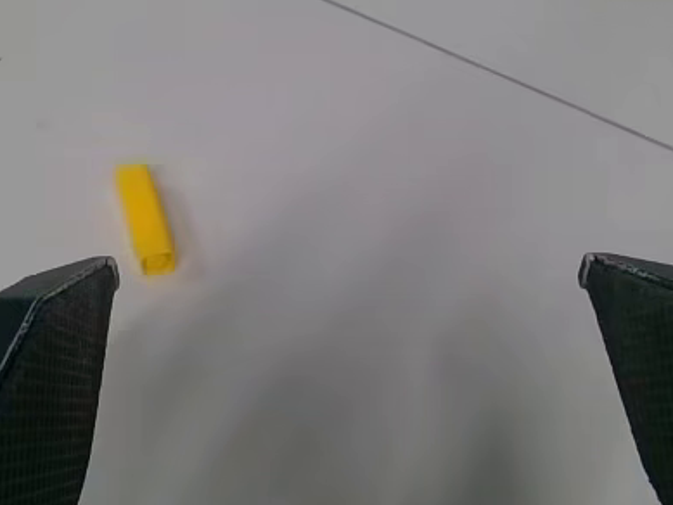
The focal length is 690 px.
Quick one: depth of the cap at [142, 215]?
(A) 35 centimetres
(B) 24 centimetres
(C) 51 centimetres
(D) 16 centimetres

(D)

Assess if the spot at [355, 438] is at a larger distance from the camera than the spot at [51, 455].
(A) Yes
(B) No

(A)

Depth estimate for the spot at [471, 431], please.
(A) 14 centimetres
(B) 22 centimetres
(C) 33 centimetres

(A)

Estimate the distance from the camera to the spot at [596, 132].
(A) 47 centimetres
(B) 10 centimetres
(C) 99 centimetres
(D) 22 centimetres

(D)

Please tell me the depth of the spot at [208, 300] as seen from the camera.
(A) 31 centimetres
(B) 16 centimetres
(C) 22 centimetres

(B)

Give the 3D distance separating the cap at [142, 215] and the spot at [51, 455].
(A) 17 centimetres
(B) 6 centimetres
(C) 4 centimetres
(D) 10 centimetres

(D)

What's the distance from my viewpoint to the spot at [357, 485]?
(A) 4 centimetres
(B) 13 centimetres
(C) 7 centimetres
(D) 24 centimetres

(B)

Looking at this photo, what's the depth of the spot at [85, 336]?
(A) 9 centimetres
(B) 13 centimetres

(A)

